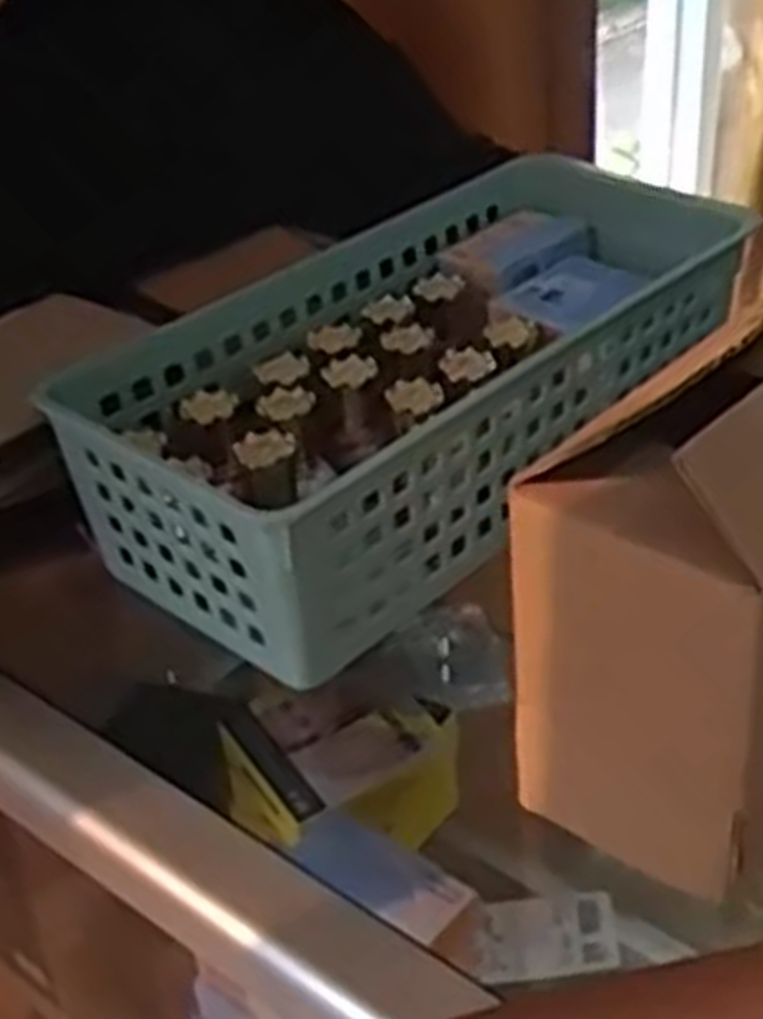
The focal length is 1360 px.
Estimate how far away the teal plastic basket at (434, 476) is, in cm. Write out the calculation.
Opposite edges: (91, 541), (754, 225)
True size: about 30.5 cm
Apparent size = sqrt((754 - 91)^2 + (541 - 225)^2) = 734 px
Distance from the camera = focal length * true size / apparent size = 1360 * 30.5 / 734 = 56.5 cm
